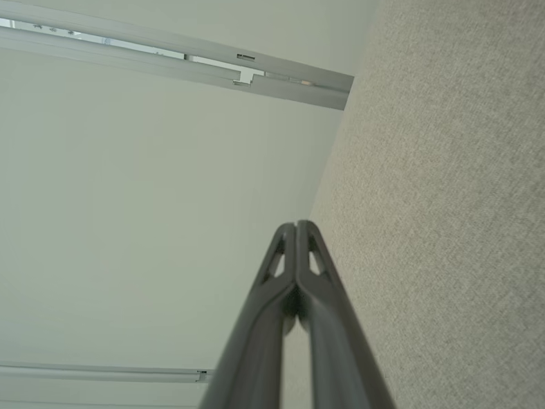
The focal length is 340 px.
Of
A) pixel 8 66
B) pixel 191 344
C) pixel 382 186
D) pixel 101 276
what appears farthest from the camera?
pixel 191 344

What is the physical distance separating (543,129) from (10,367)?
1.381 metres

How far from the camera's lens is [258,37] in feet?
2.188

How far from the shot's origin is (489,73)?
0.177m

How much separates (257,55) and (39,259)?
0.723 metres

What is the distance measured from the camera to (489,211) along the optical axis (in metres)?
0.167

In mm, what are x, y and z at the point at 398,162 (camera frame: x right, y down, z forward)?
(96, -31, 255)

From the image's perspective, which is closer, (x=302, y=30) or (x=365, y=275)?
(x=365, y=275)

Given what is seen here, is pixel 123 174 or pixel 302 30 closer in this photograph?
pixel 302 30

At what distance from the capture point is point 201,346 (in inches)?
43.55

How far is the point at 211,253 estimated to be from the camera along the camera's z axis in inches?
36.06

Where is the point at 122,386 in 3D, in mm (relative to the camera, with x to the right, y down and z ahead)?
(-479, 581, 1095)

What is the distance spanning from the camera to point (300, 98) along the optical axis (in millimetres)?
729

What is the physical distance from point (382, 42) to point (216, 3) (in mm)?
431

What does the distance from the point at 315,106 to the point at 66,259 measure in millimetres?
716

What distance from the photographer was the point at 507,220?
156 millimetres

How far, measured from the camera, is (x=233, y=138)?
763 millimetres

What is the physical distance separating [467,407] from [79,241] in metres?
0.890

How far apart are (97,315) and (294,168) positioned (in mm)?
695

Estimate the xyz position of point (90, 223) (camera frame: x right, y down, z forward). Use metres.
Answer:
(-0.432, 0.046, 0.826)

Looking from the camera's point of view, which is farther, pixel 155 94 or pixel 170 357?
pixel 170 357

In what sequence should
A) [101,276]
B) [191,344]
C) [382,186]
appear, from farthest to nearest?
1. [191,344]
2. [101,276]
3. [382,186]

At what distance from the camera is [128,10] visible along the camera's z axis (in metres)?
0.618
